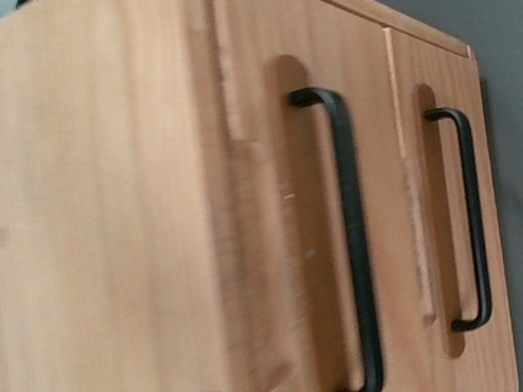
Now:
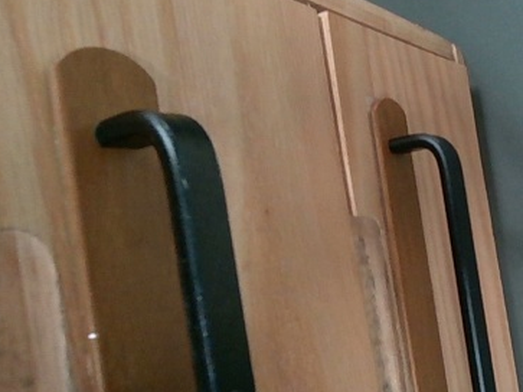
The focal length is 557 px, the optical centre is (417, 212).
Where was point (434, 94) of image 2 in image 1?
[454, 82]
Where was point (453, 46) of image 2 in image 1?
[467, 47]
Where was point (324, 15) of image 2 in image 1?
[387, 30]
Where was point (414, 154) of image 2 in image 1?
[440, 122]
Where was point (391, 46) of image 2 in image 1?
[426, 49]
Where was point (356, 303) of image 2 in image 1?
[403, 211]
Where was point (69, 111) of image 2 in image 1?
[276, 87]
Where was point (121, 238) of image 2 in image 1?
[297, 152]
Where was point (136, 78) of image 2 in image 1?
[300, 70]
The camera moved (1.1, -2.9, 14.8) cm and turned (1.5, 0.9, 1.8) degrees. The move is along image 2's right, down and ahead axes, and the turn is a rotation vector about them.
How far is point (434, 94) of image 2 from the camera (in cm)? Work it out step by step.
Match in image 1: (454, 82)
Lens distortion: small
Without the rotation = (454, 82) rotated by (-1.5, -0.9, -1.8) degrees = (441, 96)
Shift in x = 441 - 434 = 7 px, too small to triangulate
Estimated depth ≈ 33.8 cm
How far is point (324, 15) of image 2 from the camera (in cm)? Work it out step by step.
Match in image 1: (387, 30)
Lens distortion: small
Without the rotation = (387, 30) rotated by (-1.5, -0.9, -1.8) degrees = (373, 47)
Shift in x = 373 - 324 = 49 px
Pixels from centre = 373 - 417 = -44 px
Depth = (focal length × move right - pixels from centre × move ahead) / shift = (557 × 1.1 - (-44) × 14.8) / 49 = (612.7 - (-651.2)) / 49 = 1263.9 / 49 = 25.8 cm
